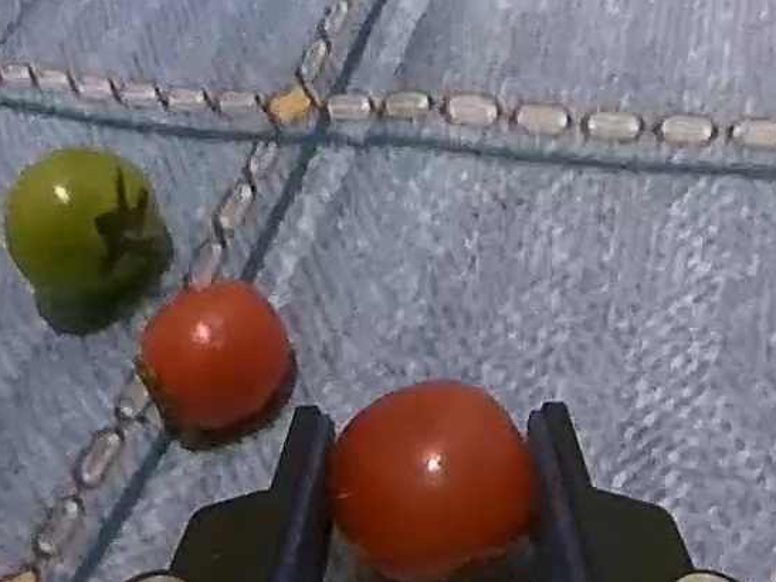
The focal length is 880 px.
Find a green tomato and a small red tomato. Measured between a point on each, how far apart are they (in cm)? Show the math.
Green tomato: pixel (87, 236), depth ≈ 16.9 cm
Small red tomato: pixel (434, 473), depth ≈ 10.6 cm
Gap in the image plane ≈ 7.6 cm
Depth gap = 16.9 - 10.6 = 6.3 cm
Total distance = √(gap in the image plane² + depth gap²) = √(7.6² + 6.3²) = 9.9 cm
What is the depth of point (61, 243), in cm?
16.9
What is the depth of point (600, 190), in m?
0.18
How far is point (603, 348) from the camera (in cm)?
15.3
